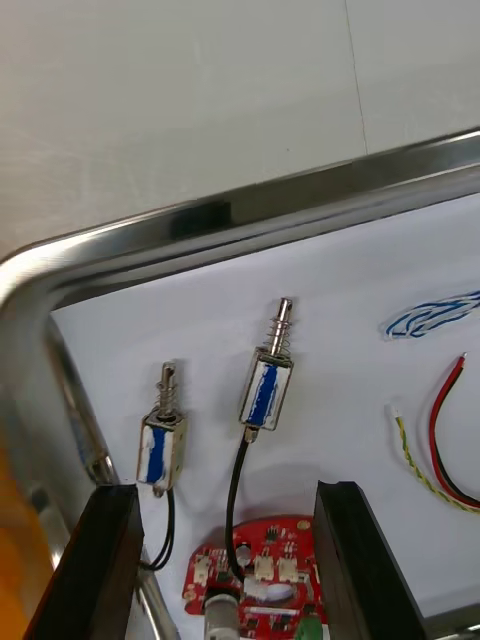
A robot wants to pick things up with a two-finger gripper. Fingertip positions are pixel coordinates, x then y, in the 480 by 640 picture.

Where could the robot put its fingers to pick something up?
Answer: [[113, 455], [209, 464]]

